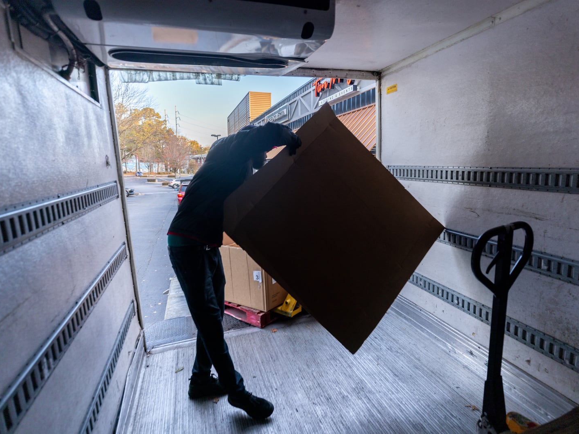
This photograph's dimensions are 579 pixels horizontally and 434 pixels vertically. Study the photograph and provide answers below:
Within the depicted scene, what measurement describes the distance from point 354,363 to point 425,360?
1.80ft

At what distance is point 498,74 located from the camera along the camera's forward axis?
6.05 ft

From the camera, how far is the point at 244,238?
1166 mm

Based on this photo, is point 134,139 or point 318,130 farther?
point 134,139

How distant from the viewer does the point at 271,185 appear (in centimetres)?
122

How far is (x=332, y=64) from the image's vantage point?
9.11ft

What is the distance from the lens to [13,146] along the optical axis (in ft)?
3.20

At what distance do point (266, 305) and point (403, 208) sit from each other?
190cm

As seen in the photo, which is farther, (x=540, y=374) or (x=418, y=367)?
(x=418, y=367)

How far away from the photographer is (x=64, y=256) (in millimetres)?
1263

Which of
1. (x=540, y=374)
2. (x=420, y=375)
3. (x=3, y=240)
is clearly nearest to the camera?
(x=3, y=240)

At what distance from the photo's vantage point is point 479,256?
1137 mm

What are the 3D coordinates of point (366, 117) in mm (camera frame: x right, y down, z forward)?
(1297, -1661, 5015)

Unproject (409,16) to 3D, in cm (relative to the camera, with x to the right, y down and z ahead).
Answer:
(74, -124, 184)

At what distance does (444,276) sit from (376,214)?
4.89ft

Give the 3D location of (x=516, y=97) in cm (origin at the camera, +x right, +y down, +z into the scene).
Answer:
(134, -70, 174)

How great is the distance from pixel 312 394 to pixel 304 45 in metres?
2.15

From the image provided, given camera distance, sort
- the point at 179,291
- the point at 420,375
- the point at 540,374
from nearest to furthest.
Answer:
the point at 540,374, the point at 420,375, the point at 179,291

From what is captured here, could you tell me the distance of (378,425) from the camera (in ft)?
5.83

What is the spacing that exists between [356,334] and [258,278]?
1714mm

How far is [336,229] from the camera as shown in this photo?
1262mm

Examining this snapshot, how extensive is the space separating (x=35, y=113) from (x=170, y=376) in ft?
6.37

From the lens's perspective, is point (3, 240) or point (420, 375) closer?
point (3, 240)
